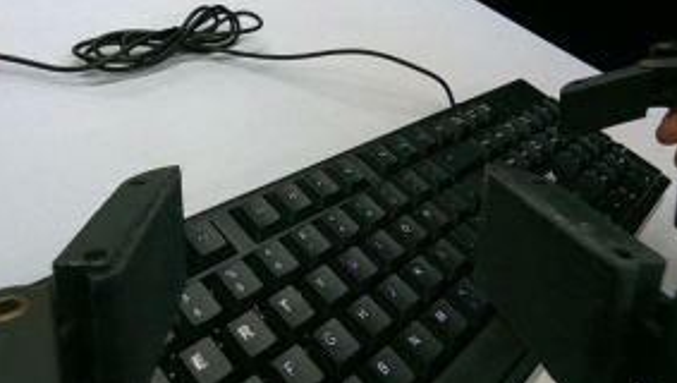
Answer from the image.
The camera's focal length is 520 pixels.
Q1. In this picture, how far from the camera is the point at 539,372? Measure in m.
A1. It's about 0.23 m away.

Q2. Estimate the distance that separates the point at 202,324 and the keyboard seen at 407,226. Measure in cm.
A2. Best guess: 11 cm.

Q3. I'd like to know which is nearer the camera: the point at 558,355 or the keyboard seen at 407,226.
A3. The closer one is the point at 558,355.

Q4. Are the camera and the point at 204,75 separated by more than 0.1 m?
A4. yep

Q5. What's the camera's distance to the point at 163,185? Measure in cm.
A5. Depth: 9 cm.

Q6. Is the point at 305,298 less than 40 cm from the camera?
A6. yep

